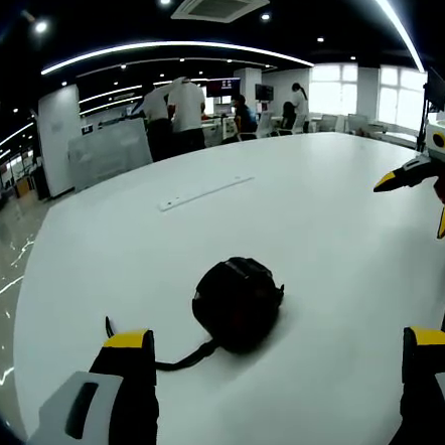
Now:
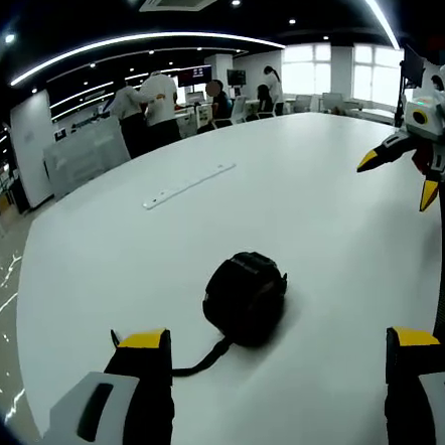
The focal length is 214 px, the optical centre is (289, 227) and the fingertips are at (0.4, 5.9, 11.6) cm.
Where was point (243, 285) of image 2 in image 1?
[233, 288]
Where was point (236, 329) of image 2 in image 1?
[224, 332]
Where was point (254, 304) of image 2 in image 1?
[245, 308]
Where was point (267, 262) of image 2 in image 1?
[261, 269]
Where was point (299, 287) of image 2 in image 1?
[297, 299]
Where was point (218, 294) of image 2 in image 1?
[209, 294]
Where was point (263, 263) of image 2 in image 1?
[257, 269]
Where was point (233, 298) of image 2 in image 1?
[222, 300]
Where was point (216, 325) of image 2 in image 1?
[204, 326]
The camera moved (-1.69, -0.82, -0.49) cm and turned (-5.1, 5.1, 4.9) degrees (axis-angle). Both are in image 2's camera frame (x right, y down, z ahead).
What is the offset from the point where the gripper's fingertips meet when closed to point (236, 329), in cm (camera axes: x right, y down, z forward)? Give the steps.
Match in image 1: (224, 332)
Lens distortion: large, but it mostly cancels out here
Corrected for the turn = (224, 332) rotated by (5.1, -5.1, -4.9) degrees = (214, 318)
Parallax in x = 214 - 236 = -22 px
Pixels from centre = 214 - 289 = -75 px
Depth = (focal length * move right - pixels from centre * move ahead) / parallax = (214 * (-1.69) - (-75) * (-0.49)) / (-22) = (-361.66 - 36.75) / (-22) = -398.41 / (-22) = 18.1 cm
Right of the camera: about -5.0 cm
Down from the camera: about 9.7 cm
Offset = (right, down, depth) - fingertips = (-5.0, 9.7, 18.1) - (0.4, 5.9, 11.6) = (-5.4, 3.8, 6.5) cm
Would closing now pinch that exact spot? no
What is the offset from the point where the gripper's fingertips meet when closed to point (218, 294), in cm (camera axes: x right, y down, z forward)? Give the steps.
Match in image 1: (209, 294)
Lens distortion: large, but it mostly cancels out here
Corrected for the turn = (209, 294) rotated by (5.1, -5.1, -4.9) degrees = (194, 283)
Parallax in x = 194 - 218 = -24 px
Pixels from centre = 194 - 289 = -95 px
Depth = (focal length * move right - pixels from centre * move ahead) / parallax = (214 * (-1.69) - (-95) * (-0.49)) / (-24) = (-361.66 - 46.55) / (-24) = -408.21 / (-24) = 17.0 cm
Right of the camera: about -6.0 cm
Down from the camera: about 5.8 cm
Offset = (right, down, depth) - fingertips = (-6.0, 5.8, 17.0) - (0.4, 5.9, 11.6) = (-6.4, -0.1, 5.4) cm
Would closing now pinch that exact spot? no
